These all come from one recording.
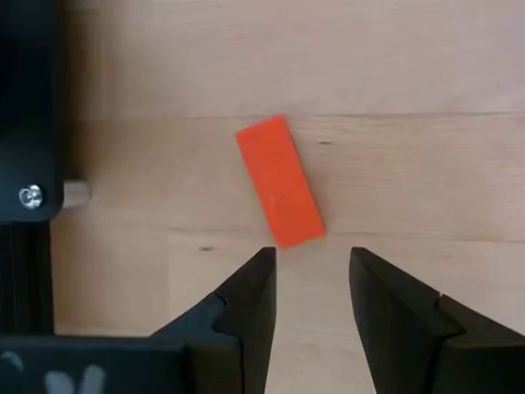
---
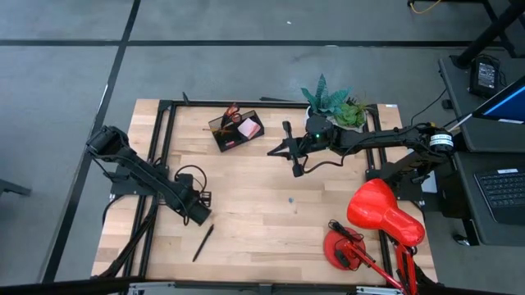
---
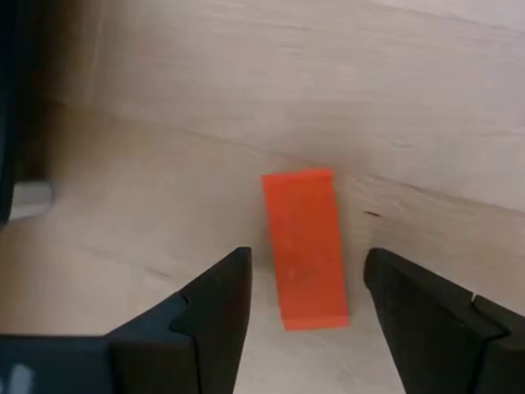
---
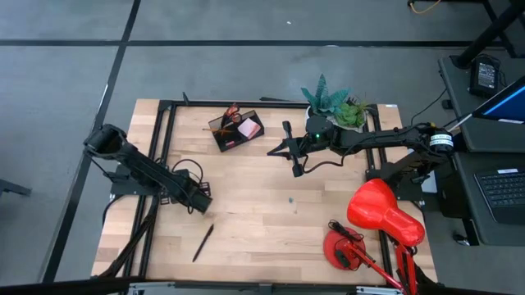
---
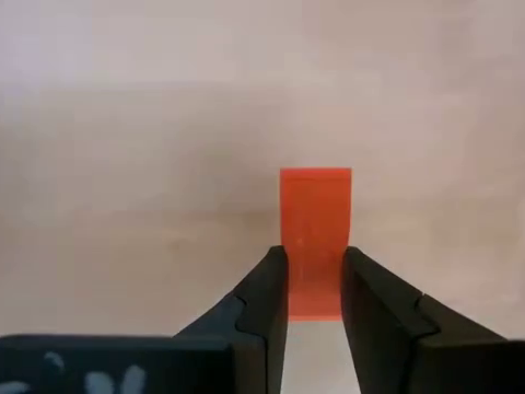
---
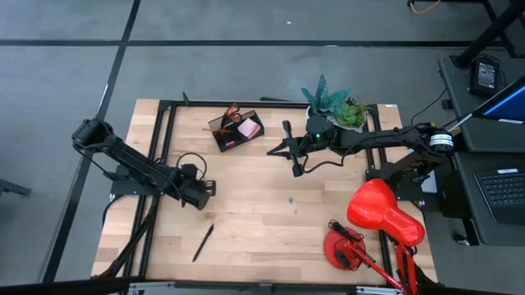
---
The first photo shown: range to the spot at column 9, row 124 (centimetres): 13.8
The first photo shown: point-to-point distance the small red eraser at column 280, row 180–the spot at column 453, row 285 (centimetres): 7.9
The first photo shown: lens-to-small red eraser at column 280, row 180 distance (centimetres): 14.2
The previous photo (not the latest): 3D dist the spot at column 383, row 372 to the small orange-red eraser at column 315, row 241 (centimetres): 3.9
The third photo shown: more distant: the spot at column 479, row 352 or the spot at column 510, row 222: spot at column 510, row 222
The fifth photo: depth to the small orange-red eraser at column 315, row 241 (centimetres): 9.8
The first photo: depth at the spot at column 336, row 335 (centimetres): 14.6
